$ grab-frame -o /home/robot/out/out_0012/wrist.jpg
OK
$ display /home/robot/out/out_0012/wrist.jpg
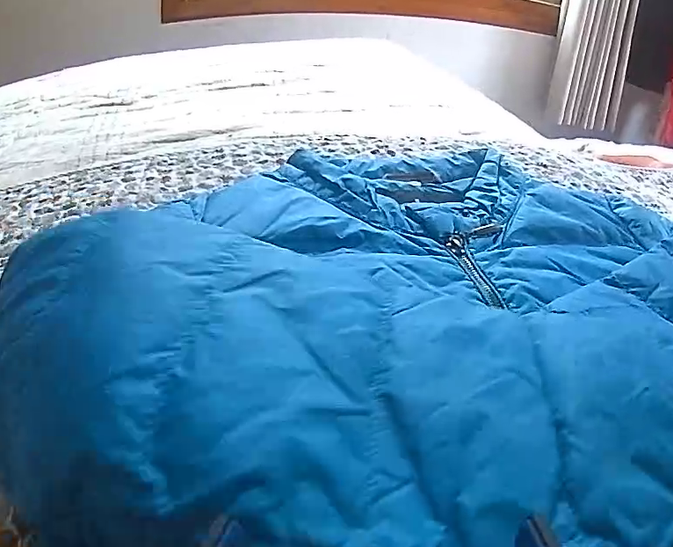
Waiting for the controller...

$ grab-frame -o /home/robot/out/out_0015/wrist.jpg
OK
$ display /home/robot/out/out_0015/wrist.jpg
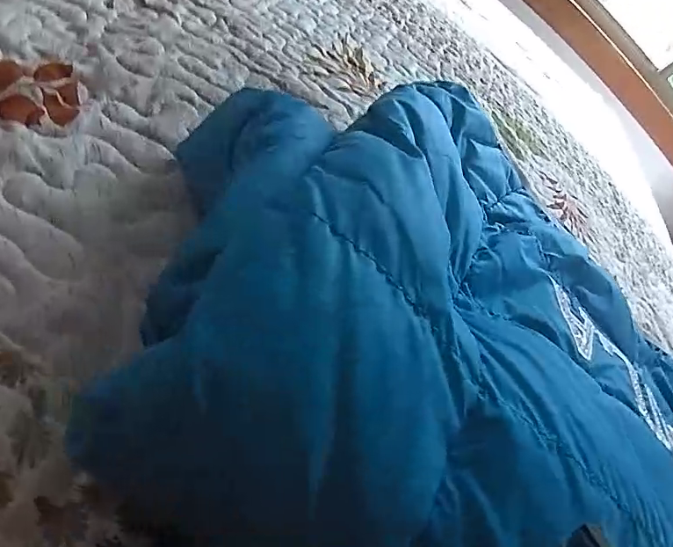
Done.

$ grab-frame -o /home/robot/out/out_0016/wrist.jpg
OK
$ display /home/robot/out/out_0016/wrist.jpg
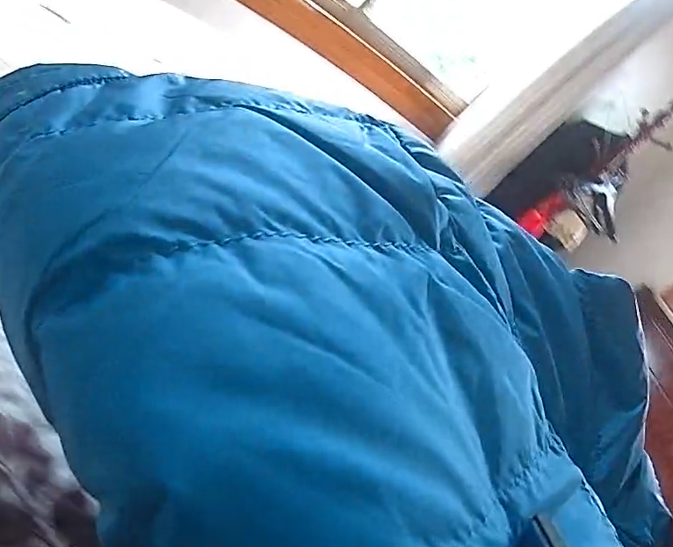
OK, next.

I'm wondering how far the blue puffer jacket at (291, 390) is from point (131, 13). 98.6 cm
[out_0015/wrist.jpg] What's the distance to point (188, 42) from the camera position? 27.6 cm
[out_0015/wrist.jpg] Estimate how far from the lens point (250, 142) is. 17.0 cm
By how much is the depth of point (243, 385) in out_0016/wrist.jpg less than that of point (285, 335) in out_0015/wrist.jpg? 2.1 cm
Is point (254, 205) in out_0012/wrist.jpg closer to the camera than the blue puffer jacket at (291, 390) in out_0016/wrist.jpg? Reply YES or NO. NO
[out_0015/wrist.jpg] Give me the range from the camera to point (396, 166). 14.8 cm
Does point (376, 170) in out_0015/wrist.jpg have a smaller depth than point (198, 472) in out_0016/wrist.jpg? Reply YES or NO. NO
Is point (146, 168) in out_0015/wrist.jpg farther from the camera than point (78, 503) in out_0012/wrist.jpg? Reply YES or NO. YES
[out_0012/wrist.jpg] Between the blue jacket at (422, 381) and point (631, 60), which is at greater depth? Point (631, 60)
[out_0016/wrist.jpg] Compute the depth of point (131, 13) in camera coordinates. 85.1 cm
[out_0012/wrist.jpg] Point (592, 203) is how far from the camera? 42.2 cm
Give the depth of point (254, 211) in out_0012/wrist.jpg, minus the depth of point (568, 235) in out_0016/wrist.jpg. -206.9 cm
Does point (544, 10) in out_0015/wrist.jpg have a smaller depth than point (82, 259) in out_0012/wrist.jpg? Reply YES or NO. NO
